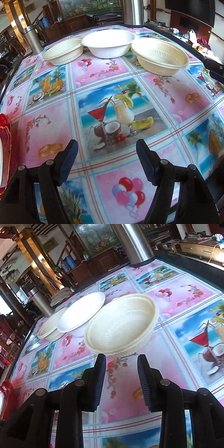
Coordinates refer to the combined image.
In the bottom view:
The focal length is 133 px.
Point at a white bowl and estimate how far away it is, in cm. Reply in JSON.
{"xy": [82, 313], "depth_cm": 38.1}
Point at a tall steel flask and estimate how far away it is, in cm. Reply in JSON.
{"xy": [131, 238], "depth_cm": 47.5}
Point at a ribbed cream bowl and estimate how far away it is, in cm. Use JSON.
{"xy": [120, 326], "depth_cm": 29.1}
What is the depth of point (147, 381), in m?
0.080
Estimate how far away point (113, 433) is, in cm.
12.7
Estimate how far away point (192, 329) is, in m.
0.194
